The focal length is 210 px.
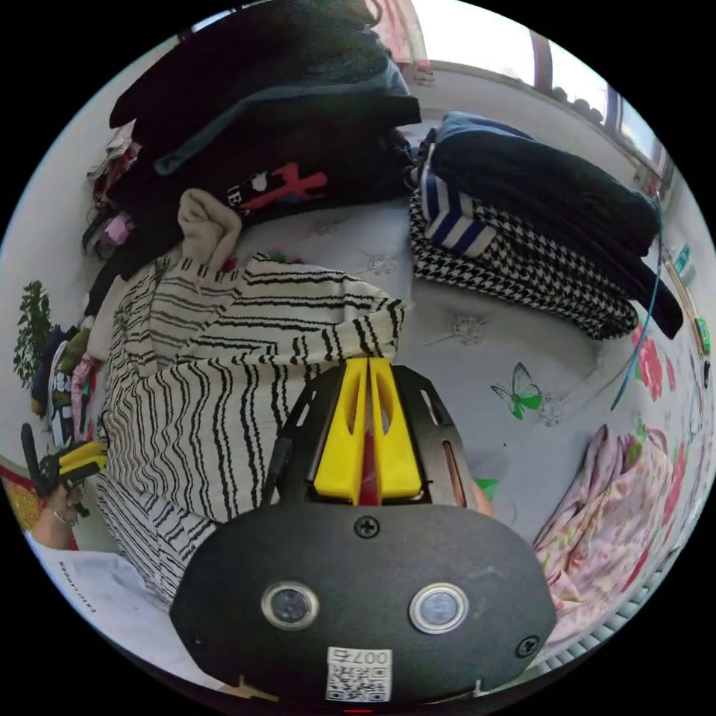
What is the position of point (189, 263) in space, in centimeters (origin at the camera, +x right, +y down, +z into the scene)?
(-26.4, -15.6, 24.3)

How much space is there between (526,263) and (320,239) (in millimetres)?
271

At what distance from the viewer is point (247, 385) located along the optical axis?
0.204m

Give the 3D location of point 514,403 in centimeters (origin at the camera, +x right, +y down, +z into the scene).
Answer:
(14.9, 3.8, 16.4)

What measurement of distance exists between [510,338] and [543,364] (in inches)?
1.86

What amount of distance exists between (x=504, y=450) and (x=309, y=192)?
16.98 inches

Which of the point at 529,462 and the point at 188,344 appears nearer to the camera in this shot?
the point at 529,462

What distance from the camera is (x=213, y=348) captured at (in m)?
0.233

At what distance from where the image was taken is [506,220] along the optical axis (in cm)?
14.4

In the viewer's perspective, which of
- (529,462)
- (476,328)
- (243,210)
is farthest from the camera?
(243,210)

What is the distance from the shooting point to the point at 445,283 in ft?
0.717

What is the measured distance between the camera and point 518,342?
0.599 feet

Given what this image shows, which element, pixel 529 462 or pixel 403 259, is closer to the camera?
pixel 529 462

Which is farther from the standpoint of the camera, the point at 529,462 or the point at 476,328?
the point at 476,328

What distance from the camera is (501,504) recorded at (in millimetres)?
135

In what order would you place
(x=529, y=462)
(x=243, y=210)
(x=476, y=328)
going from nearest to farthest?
(x=529, y=462) < (x=476, y=328) < (x=243, y=210)

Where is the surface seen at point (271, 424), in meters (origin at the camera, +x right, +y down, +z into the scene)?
(-0.084, 0.058, 0.187)

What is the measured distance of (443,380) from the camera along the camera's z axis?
0.183 m

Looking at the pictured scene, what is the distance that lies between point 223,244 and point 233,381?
25.7cm

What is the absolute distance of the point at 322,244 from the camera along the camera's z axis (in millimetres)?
271

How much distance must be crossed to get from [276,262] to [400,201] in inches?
9.15

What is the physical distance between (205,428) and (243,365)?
0.086 metres

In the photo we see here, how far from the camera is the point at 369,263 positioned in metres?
0.244
